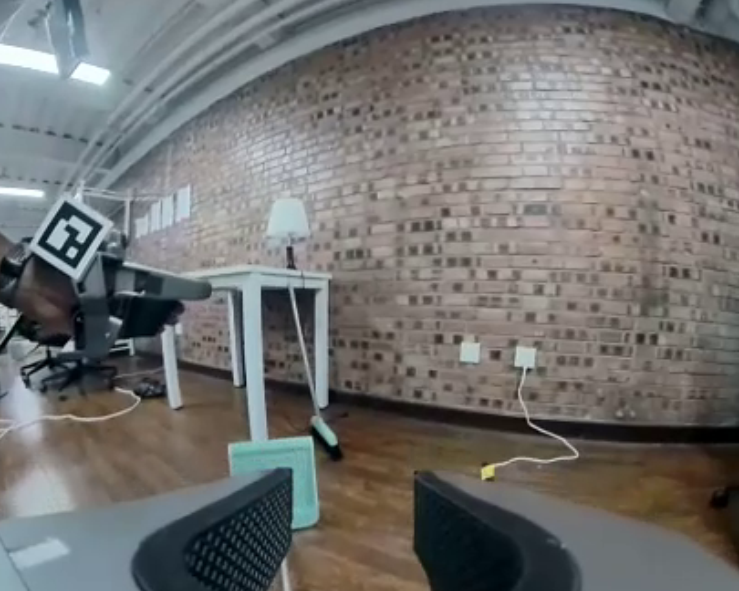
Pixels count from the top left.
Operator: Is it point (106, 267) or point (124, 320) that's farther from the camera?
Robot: point (124, 320)
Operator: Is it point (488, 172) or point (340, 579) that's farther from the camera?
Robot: point (488, 172)
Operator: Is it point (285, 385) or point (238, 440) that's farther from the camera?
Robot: point (285, 385)
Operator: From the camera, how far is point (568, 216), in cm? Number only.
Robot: 112
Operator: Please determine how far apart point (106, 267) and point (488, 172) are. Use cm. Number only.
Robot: 144
